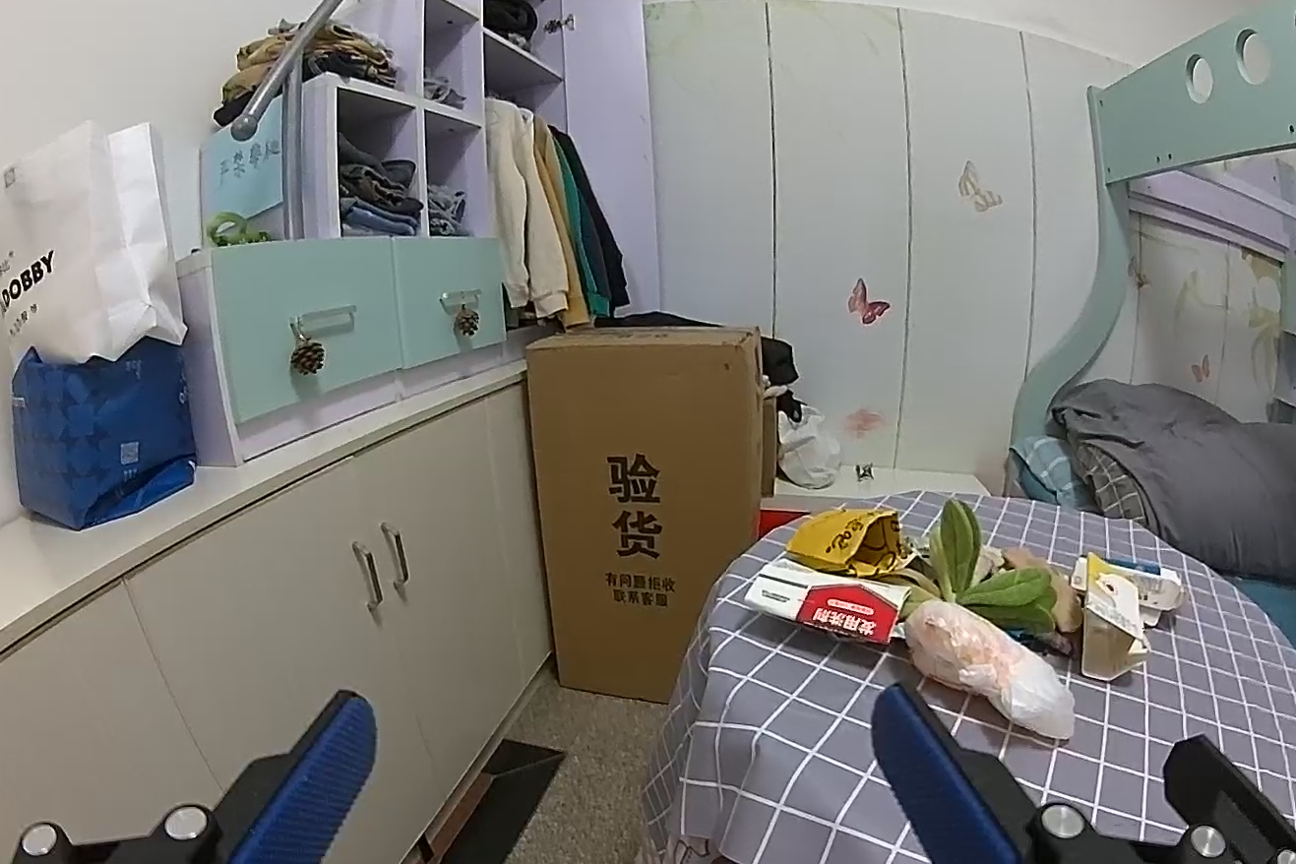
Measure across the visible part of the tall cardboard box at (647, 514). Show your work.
True size ≈ 45.2 cm
Endpoints: (541, 521), (757, 508)
Apparent size = √((757 - 541)² + (521 - 508)²) = 216 px
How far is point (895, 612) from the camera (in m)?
0.360
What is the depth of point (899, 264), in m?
1.479
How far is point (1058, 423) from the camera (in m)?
1.398
